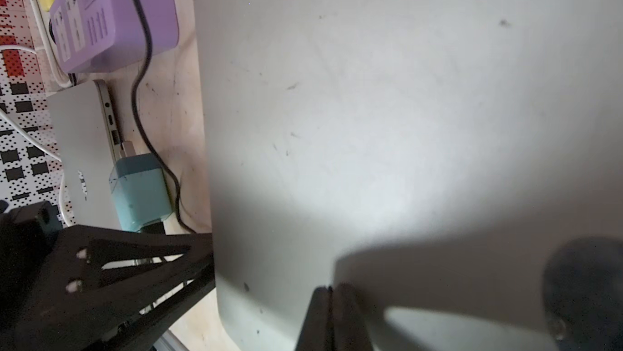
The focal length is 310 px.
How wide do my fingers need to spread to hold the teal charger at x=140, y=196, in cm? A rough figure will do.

approximately 4cm

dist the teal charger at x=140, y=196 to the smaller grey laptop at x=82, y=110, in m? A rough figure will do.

approximately 0.17m

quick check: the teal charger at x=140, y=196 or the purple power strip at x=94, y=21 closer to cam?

the purple power strip

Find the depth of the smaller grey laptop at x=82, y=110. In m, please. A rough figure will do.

approximately 0.31m

